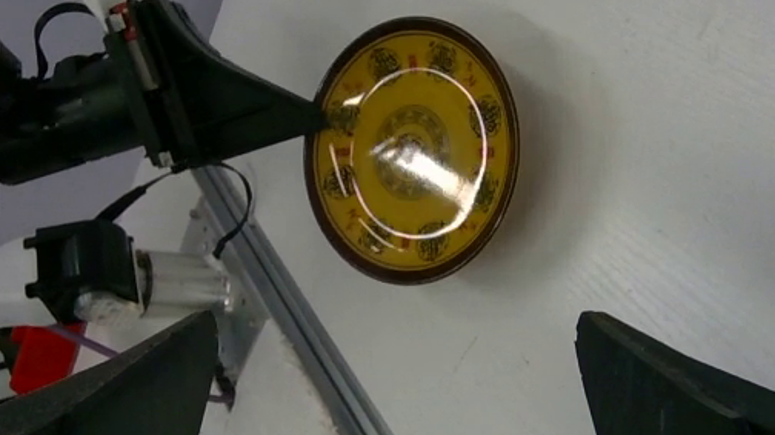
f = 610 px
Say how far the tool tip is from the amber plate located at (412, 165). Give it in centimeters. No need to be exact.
21
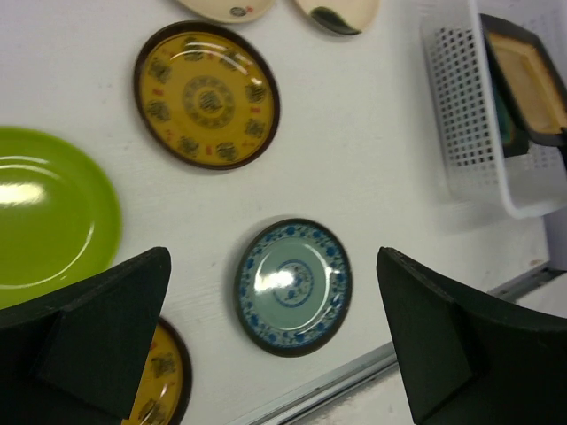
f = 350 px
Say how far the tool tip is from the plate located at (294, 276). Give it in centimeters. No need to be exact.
25
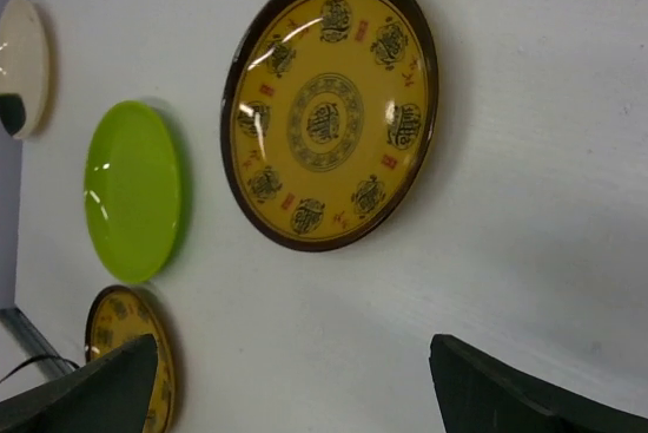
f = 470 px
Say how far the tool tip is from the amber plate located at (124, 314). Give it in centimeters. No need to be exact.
32
